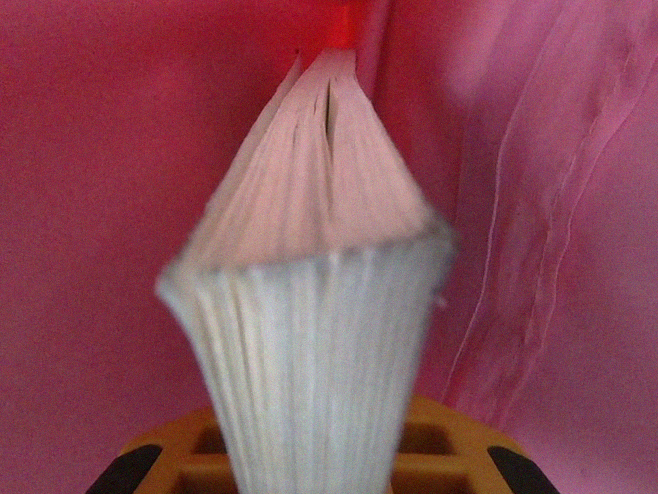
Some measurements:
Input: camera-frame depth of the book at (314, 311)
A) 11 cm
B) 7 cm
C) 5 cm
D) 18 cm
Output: C
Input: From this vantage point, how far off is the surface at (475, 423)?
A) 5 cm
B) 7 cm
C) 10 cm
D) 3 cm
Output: B
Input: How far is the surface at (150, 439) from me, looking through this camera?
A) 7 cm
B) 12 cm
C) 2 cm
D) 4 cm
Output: A
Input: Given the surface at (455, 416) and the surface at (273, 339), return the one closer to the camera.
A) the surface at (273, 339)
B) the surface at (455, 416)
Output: A
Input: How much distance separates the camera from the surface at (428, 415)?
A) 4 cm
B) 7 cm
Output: B
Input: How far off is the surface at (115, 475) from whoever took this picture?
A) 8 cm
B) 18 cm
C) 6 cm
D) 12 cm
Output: C
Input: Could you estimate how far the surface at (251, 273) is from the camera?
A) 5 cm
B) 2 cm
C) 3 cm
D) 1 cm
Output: A
